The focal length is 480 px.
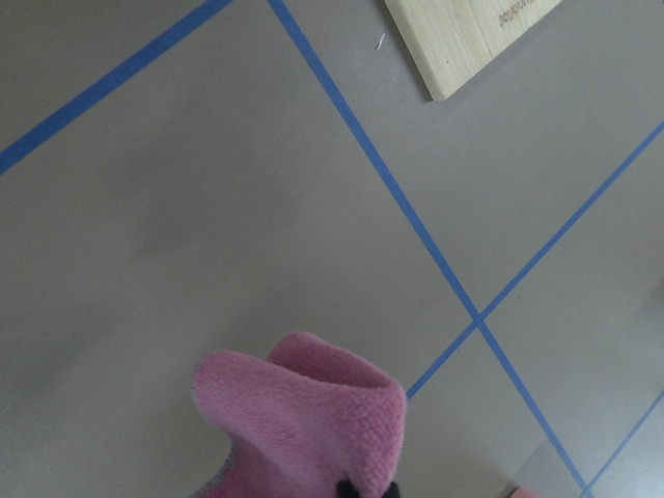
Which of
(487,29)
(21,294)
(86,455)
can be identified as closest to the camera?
(21,294)

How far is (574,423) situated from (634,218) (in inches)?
11.53

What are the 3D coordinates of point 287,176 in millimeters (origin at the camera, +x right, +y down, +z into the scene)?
(-37, -62, 398)

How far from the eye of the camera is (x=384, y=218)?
45.2 cm

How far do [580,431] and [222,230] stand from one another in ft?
1.954

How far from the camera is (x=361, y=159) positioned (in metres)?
0.427

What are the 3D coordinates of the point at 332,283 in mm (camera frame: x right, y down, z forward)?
(0, 29, 441)

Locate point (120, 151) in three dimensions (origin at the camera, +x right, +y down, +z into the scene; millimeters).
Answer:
(-147, -70, 336)

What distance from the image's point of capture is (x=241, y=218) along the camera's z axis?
0.387 metres

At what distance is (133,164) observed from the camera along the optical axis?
341mm

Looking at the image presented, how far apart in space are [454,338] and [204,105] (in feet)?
1.152

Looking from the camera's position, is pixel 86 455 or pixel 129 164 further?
pixel 86 455

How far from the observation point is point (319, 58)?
38.8cm

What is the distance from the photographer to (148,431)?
0.389 meters

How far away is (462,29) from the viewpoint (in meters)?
0.429

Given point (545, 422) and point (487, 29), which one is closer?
point (487, 29)

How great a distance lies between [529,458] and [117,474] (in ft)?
1.681

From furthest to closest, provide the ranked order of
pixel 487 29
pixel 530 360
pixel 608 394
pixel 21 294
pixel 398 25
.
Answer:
pixel 608 394
pixel 530 360
pixel 487 29
pixel 398 25
pixel 21 294

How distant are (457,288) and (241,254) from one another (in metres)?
0.243

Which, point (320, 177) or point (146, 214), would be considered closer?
point (146, 214)

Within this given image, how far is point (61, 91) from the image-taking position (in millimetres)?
312

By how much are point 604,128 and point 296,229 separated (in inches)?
16.14

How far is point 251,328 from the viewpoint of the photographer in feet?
1.355
